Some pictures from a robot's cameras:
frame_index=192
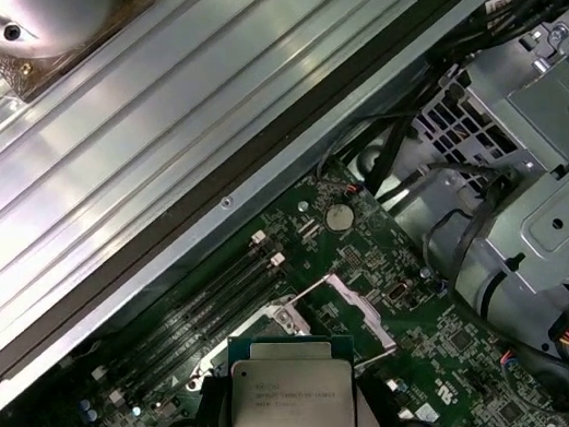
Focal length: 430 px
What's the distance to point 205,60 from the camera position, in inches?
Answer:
~14.3 in.
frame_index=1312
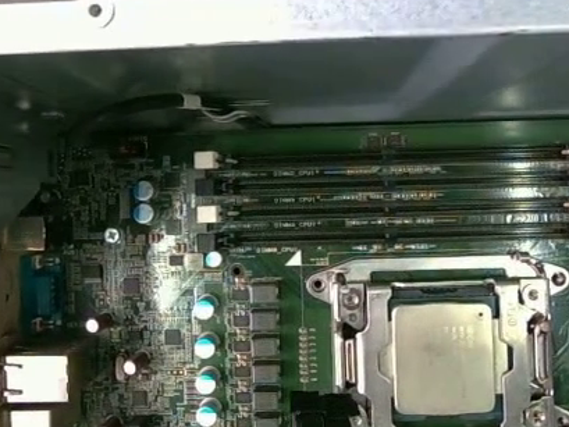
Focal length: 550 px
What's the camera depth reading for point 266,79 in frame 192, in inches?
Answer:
~14.3 in.
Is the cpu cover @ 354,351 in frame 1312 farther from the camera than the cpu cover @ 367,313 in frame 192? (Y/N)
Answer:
N.
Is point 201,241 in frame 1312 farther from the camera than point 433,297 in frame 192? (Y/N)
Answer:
N.
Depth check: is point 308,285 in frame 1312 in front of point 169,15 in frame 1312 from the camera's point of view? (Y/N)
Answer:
N.
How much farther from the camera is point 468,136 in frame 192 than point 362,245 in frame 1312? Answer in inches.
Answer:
2.8 in.
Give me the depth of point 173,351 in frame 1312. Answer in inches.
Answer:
~8.8 in.
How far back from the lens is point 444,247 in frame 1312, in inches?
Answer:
~8.6 in.
